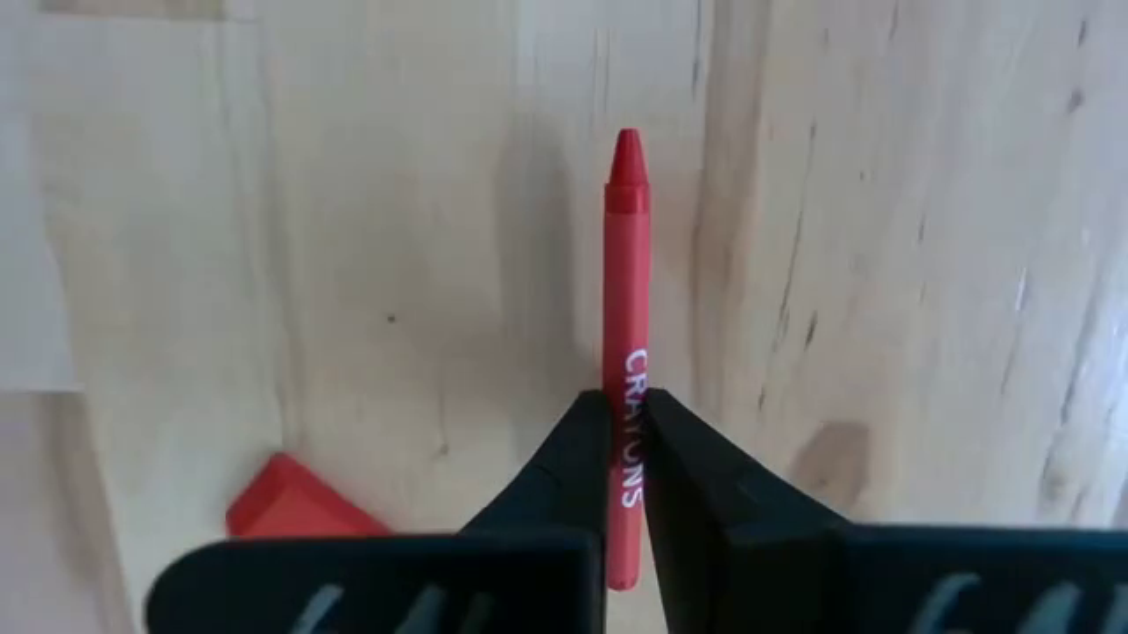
The estimated length of the red crayon at pixel x=628, y=185 is 0.082 m.
Between the red crayon at pixel x=628, y=185 and the small red eraser at pixel x=288, y=504, the nearer to the camera turns out to be the red crayon.
